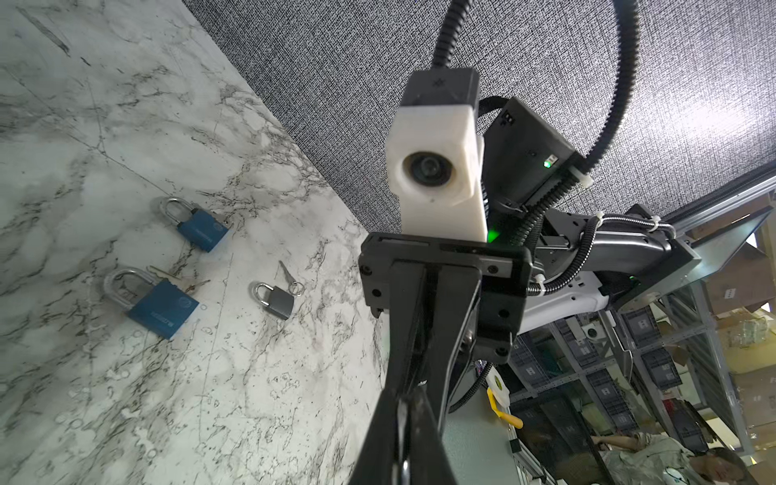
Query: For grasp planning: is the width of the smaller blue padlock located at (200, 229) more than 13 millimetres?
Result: yes
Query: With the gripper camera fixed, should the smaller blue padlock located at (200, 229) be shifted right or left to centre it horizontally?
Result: right
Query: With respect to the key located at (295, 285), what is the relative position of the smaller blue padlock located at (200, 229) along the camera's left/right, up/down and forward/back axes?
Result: 66 millimetres left / 67 millimetres up / 90 millimetres back
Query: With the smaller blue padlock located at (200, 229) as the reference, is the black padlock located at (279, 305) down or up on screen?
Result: down
